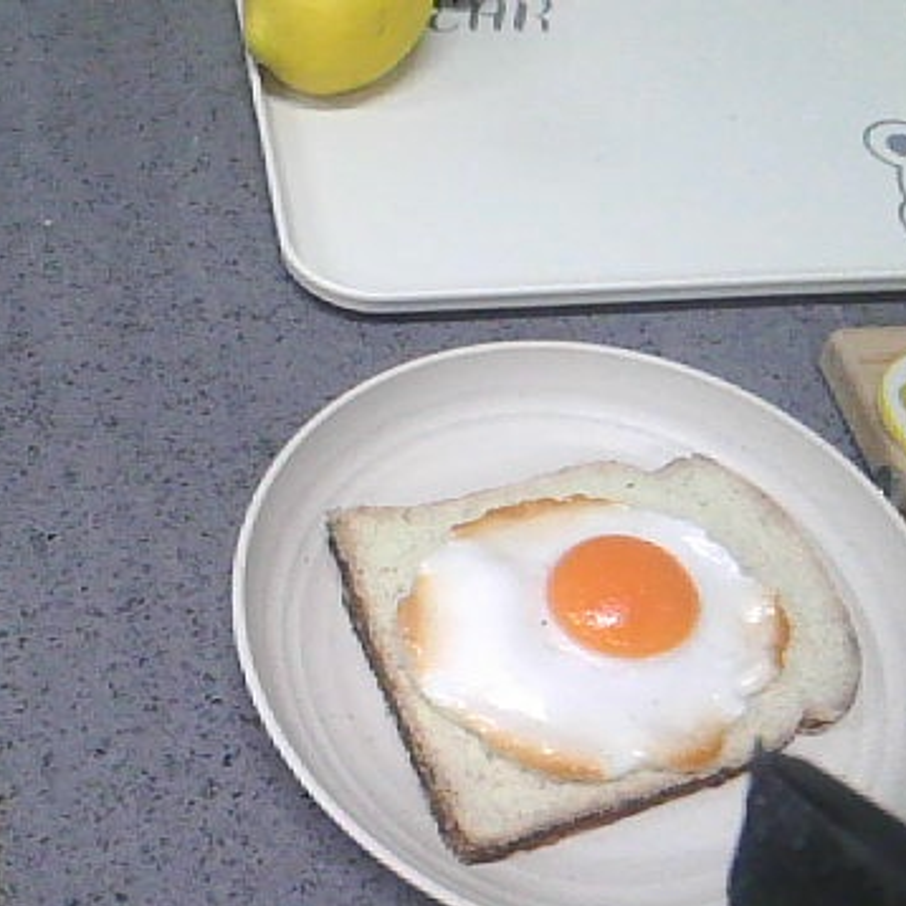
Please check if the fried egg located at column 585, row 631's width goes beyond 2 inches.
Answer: Yes
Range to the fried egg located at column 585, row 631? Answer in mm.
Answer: Estimated at 331 millimetres.
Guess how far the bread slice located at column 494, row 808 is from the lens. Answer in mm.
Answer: About 308 millimetres.
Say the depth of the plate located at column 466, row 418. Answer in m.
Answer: I'd estimate 0.395 metres.
